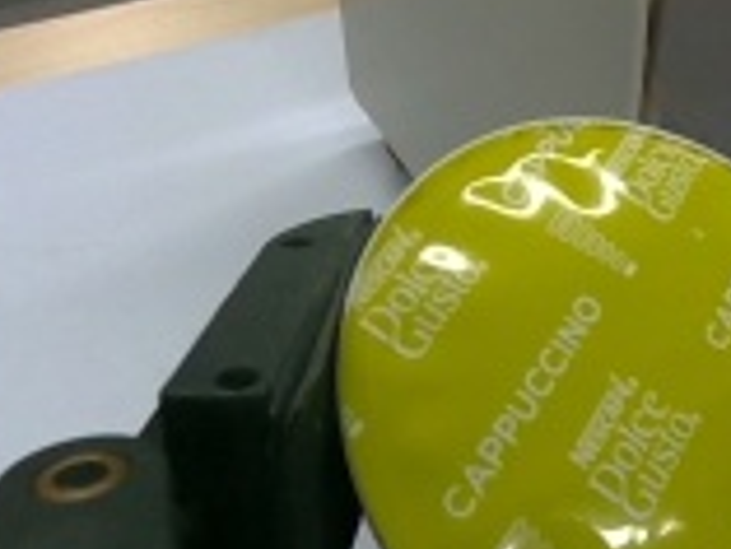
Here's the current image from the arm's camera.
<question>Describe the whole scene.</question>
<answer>A round, shiny yellow-green lid printed with Nescafé Dolce Gusto and Cappuccino is seen up close beside a dark gripper part. Behind them is a pale white surface with a light grey, box-like object on it. A strip of light wood colour runs along the top left.</answer>
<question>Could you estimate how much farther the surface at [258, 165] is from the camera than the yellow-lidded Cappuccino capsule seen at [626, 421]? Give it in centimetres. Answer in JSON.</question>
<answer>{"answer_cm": 27.2}</answer>
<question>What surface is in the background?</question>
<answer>A pale white surface</answer>
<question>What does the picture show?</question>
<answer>It shows a close-up of a yellow-green Nescafé Dolce Gusto Cappuccino capsule next to a dark gripper part.</answer>
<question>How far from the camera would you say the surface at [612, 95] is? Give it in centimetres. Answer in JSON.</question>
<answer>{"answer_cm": 18.3}</answer>
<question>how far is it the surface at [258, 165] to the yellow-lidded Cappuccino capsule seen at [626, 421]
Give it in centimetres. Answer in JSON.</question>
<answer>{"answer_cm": 28.2}</answer>
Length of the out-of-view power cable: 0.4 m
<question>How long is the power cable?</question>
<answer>The power cable is 0.4 m long.</answer>
